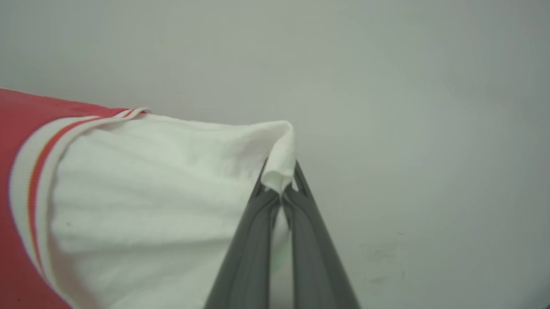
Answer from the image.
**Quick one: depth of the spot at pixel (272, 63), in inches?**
12.5

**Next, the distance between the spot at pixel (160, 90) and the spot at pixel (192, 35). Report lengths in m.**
0.096

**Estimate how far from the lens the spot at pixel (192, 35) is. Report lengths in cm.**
30.5

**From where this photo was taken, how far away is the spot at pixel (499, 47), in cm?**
29.7

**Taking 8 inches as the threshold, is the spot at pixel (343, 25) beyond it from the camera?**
Yes.

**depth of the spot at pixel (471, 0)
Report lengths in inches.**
10.9

